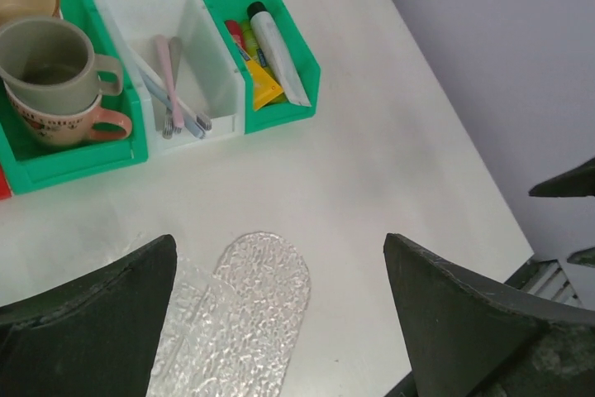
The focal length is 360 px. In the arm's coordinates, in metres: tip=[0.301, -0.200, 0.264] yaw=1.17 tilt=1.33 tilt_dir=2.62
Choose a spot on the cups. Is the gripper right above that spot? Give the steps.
Cups: pixel (48, 62)
Where the gripper would land: (169, 311)
Gap right in the picture: about -0.140 m
Gap up in the picture: about 0.184 m
Picture right, in the arm's axes = (cos(yaw), sin(yaw)) = (cos(1.17), sin(1.17)) = (0.390, 0.921)
Picture up, in the arm's axes = (-sin(yaw), cos(yaw)) = (-0.921, 0.390)
Move = gap right * picture right + gap up * picture up = -0.140 * (0.390, 0.921) + 0.184 * (-0.921, 0.390) = (-0.224, -0.057) m
New position = tip + move = (0.301, -0.200) + (-0.224, -0.057) = (0.077, -0.257) m
Distance to move = sqrt((-0.224)^2 + (-0.057)^2) = 0.231 m
Lined up (within 0.02 m)? 0.231 >= 0.02, so no
